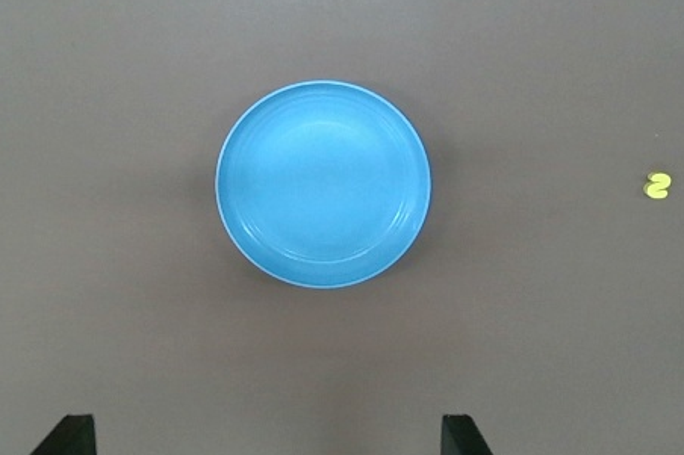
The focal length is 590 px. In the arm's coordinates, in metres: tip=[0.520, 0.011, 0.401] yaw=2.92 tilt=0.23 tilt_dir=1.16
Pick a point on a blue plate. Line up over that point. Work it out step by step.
Blue plate: at (324, 170)
Going straight down, the gripper lands at: (314, 140)
Offset right in the picture ≈ 0.008 m
Offset up in the picture ≈ -0.028 m
Picture right, in the arm's axes = (cos(yaw), sin(yaw)) = (cos(2.92), sin(2.92)) = (-0.976, 0.220)
Picture up, in the arm's axes = (-sin(yaw), cos(yaw)) = (-0.220, -0.976)
Move = offset right × picture right + offset up × picture up = 0.008 × (-0.976, 0.220) + (-0.028) × (-0.220, -0.976) = (-0.002, 0.029) m
New position = tip + move = (0.520, 0.011) + (-0.002, 0.029) = (0.518, 0.040) m
Length of the move = √((-0.002)² + 0.029²) = 0.029 m
Lined up to begin with (within 0.02 m)? 0.029 ≥ 0.02, so no
